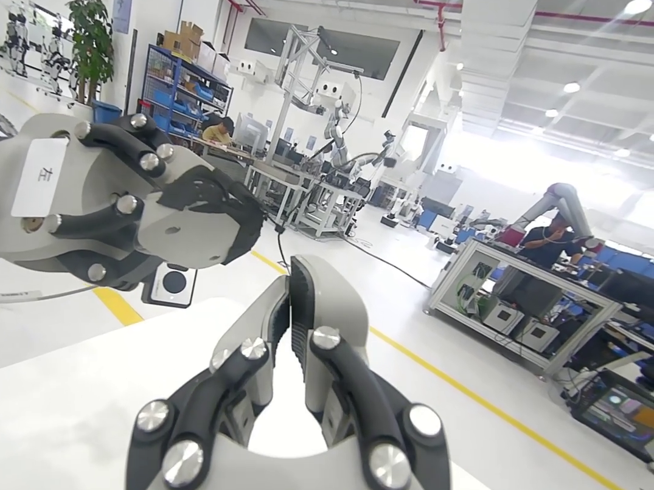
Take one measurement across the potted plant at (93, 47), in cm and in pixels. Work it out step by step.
Real size ≈ 55.3 cm
Edge pixels: (74, 50), (112, 46)
Size in the image = √((112 - 74)² + (50 - 46)²) = 38 px
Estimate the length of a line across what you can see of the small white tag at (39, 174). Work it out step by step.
Real size ≈ 3.8 cm
Edge pixels: (28, 217), (50, 138)
Size in the image = √((50 - 28)² + (217 - 138)²) = 82 px
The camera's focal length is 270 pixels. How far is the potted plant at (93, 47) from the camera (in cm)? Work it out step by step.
Distance from the camera = focal length · real size / size in the image = 270 · 55.3 / 38 = 392.9 cm
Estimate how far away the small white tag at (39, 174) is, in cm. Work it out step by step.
Distance from the camera = focal length · real size / size in the image = 270 · 3.8 / 82 = 12.5 cm
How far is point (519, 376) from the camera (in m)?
2.448
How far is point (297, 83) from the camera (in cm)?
406.1
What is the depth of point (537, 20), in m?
3.934
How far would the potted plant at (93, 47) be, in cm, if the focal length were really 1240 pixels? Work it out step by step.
Distance from the camera = focal length · real size / size in the image = 1240 · 55.3 / 38 = 1804.5 cm
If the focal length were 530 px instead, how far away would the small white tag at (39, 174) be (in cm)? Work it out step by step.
Distance from the camera = focal length · real size / size in the image = 530 · 3.8 / 82 = 24.6 cm
